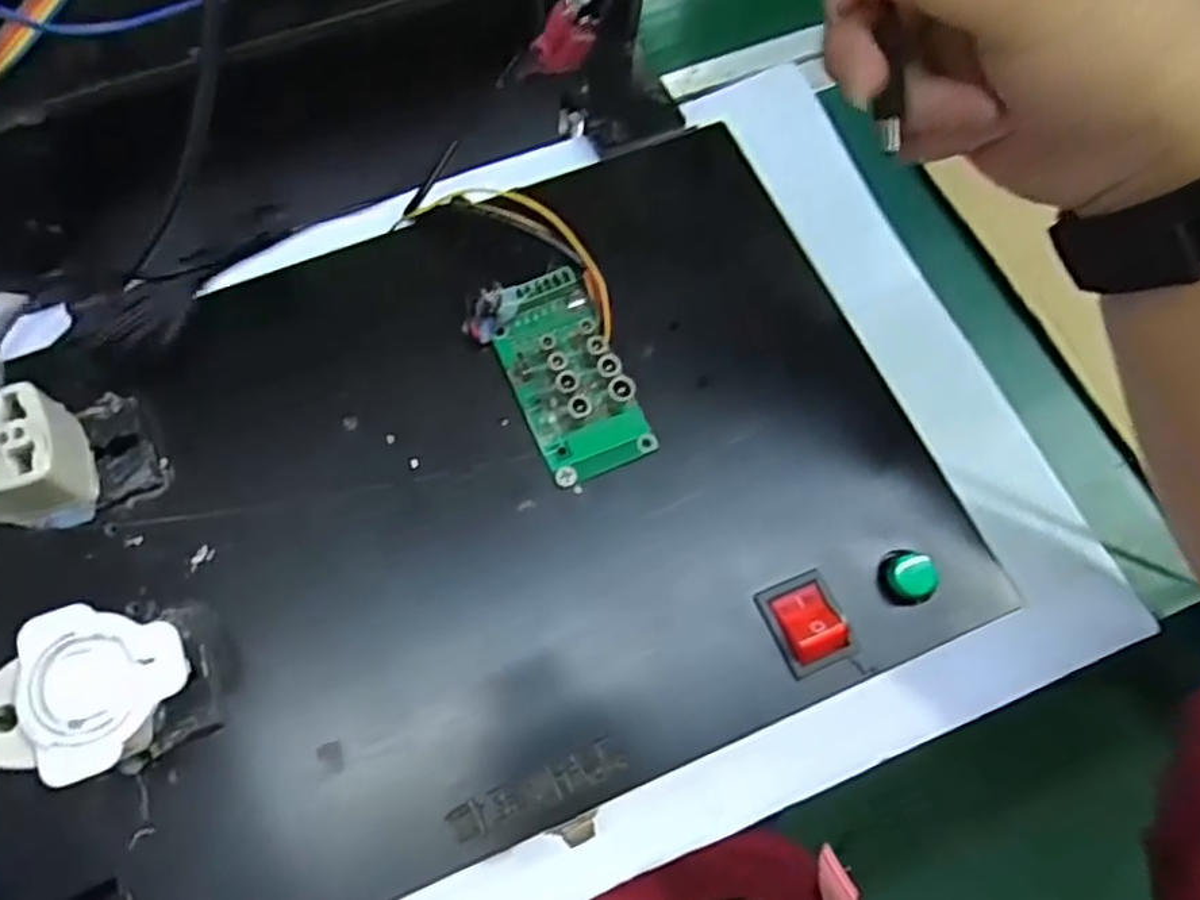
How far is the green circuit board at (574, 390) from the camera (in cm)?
30.5
